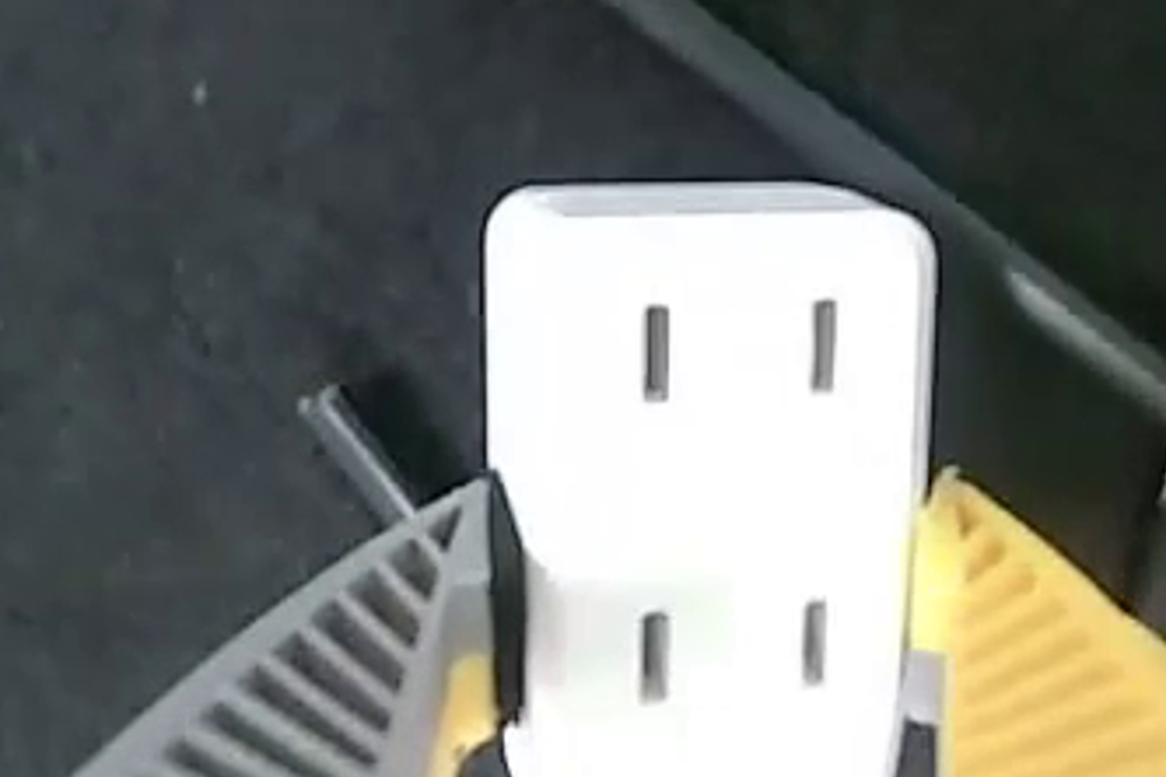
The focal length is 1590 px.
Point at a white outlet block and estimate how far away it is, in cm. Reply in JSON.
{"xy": [712, 351], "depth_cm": 10.6}
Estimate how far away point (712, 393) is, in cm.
10.6
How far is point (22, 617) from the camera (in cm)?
14.7
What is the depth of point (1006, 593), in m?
0.112
